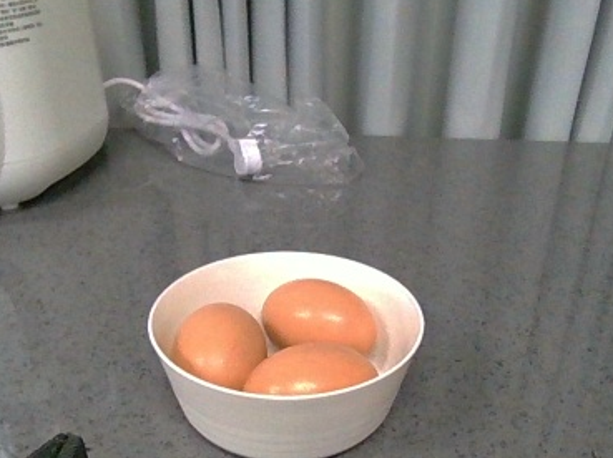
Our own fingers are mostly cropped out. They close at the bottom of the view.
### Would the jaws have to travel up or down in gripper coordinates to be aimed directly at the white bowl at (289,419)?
down

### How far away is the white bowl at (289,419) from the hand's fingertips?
148 millimeters

